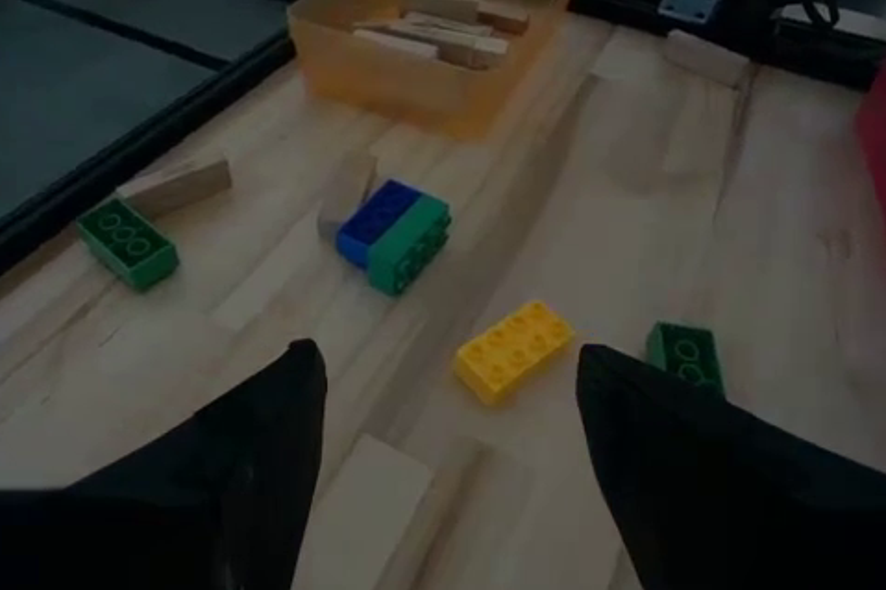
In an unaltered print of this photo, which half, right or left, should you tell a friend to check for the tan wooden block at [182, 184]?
Left.

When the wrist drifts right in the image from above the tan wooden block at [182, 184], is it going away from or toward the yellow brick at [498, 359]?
Toward.

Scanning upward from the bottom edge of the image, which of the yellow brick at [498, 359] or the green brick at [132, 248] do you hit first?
The yellow brick.

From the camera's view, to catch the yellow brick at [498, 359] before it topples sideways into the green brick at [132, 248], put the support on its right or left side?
Left.

